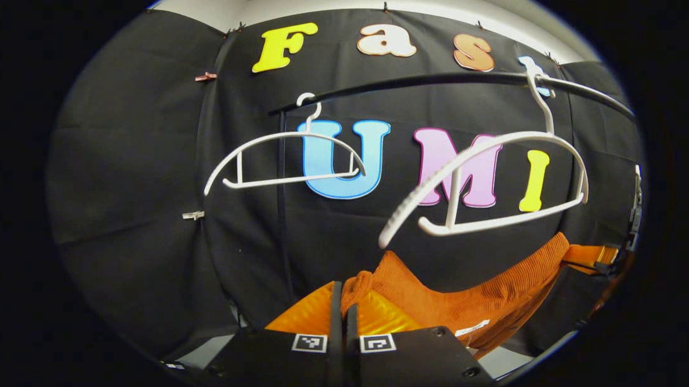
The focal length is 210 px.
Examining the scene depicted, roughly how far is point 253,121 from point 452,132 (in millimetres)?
774

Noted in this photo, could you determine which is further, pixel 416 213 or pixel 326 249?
pixel 326 249

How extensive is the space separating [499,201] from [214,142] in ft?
4.007

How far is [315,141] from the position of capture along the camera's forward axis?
697 mm

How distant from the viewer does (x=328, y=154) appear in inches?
27.54

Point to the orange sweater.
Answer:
(477,293)

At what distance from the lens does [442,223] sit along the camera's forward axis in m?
0.639

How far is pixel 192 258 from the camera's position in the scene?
27.59 inches

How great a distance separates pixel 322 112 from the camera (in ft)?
2.221

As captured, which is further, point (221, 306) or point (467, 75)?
point (221, 306)

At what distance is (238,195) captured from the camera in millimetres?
779

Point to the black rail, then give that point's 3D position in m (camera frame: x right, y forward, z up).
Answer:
(420, 79), at (0.102, 0.212, 0.171)

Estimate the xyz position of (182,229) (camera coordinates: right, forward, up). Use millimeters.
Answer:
(-716, 660, -187)

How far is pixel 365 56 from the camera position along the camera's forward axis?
614mm

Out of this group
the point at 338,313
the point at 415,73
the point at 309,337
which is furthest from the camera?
the point at 415,73

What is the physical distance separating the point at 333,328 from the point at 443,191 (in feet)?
2.145

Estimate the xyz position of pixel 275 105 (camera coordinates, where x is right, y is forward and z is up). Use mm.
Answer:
(-272, 693, 393)

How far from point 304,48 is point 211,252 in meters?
1.170

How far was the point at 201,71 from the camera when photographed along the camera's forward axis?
595mm
